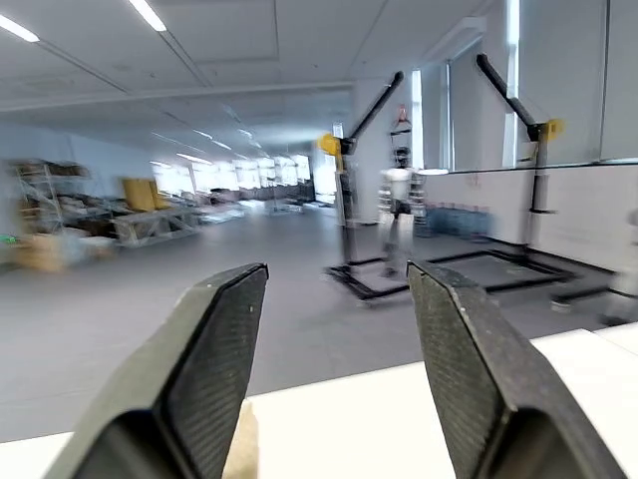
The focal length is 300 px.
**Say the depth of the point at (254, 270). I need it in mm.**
91mm

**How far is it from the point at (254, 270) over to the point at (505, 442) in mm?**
72mm

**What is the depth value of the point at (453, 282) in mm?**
74mm

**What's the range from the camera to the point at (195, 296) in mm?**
70mm

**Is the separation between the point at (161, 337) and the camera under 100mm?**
yes

